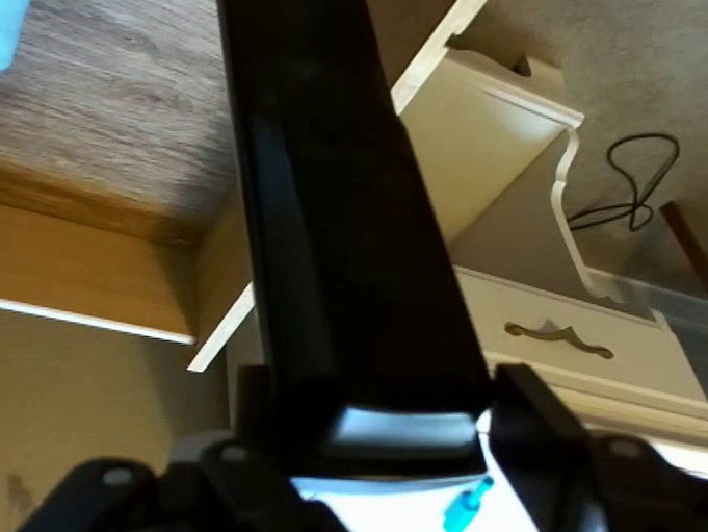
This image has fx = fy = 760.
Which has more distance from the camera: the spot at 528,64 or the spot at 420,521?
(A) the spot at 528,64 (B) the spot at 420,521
(A) the spot at 528,64
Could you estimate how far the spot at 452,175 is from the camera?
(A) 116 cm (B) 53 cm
(A) 116 cm
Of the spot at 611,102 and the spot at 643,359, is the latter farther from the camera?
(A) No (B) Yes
(A) No
